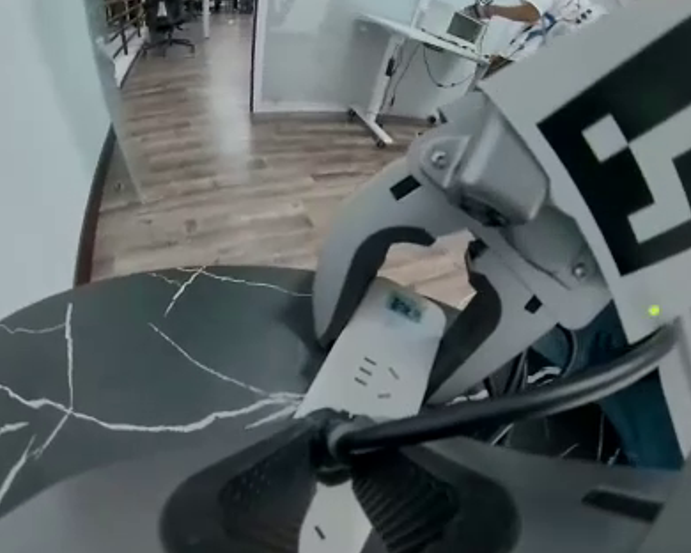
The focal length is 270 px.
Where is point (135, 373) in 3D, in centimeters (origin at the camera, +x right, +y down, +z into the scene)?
(-12.2, 5.5, 12.3)

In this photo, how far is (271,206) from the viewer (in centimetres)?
125.7

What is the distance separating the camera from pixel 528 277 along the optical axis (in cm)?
9.1

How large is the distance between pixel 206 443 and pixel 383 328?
0.386 feet

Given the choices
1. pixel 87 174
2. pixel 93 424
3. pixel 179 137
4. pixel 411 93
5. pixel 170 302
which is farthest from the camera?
pixel 411 93

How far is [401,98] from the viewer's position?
195.1 centimetres

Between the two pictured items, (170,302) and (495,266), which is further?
(170,302)

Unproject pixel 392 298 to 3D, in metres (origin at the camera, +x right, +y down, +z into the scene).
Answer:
(0.030, 0.014, 0.166)

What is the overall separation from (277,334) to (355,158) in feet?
5.615

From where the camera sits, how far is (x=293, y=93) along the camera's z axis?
170.3 cm

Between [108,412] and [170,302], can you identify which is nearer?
[108,412]

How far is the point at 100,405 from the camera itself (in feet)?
0.348

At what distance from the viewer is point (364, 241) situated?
0.392ft

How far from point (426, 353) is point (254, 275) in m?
0.126

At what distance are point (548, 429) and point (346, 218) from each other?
0.745ft

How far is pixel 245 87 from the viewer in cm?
191.9

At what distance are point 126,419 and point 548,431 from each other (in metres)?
0.295

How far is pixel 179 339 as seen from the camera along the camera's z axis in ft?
0.470

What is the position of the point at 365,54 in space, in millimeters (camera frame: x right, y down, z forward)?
(168, -1595, 1625)

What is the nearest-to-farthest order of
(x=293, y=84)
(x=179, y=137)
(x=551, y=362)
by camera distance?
(x=551, y=362) → (x=179, y=137) → (x=293, y=84)

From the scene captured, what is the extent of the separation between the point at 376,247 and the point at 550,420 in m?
0.207

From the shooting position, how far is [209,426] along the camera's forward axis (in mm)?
121

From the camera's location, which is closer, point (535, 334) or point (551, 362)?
point (535, 334)
